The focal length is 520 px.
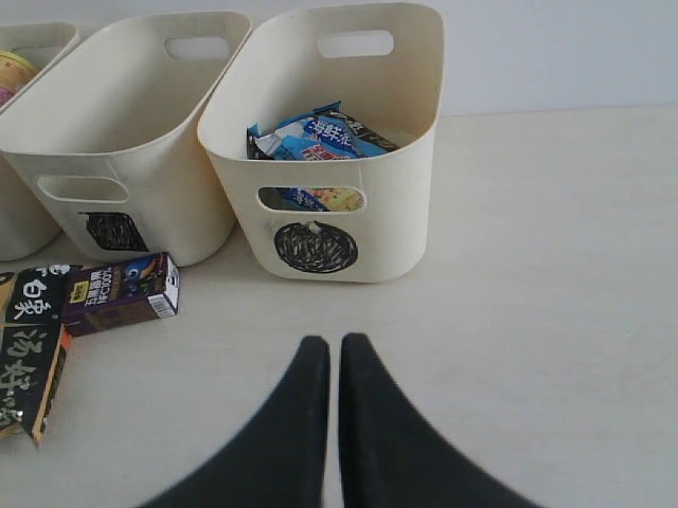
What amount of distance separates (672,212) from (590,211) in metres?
0.066

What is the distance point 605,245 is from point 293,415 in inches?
17.02

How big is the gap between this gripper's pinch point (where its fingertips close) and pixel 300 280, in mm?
344

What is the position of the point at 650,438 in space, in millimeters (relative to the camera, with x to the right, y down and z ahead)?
(195, 129, 328)

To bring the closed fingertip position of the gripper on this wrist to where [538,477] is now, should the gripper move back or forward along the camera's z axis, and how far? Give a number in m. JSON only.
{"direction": "forward", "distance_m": 0.201}

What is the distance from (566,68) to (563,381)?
35.1 cm

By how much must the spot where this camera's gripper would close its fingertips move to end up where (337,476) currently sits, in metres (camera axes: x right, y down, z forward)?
(0.001, 0.125, 0.216)

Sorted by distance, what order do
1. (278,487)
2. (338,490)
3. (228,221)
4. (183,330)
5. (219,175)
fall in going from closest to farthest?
(278,487)
(338,490)
(219,175)
(183,330)
(228,221)

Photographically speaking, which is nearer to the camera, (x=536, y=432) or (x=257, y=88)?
(x=536, y=432)

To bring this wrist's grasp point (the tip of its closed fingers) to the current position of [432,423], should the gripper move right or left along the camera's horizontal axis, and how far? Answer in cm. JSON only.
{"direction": "right", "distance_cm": 6.5}

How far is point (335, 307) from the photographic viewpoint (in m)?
0.436

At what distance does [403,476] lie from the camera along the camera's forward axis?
0.065m

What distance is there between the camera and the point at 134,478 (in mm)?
355

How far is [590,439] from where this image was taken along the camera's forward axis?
1.090 ft

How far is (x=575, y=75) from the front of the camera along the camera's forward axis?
56.4 centimetres

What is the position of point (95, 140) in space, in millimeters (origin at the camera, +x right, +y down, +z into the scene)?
(-247, -93, 538)

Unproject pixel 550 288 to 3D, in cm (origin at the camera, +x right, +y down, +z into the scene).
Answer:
(17.0, 4.6, 42.0)

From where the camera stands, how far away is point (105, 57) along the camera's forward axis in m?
0.550

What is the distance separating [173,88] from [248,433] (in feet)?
1.955

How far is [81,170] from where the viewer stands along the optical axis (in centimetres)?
39.5

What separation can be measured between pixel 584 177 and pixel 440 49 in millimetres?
198

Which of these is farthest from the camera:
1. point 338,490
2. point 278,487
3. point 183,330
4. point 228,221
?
point 228,221

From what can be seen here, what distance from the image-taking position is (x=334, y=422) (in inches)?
4.08

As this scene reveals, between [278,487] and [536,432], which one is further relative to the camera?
[536,432]

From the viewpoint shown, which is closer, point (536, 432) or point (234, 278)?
point (536, 432)

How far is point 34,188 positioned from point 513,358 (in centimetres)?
40.1

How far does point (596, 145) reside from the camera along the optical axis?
54.2cm
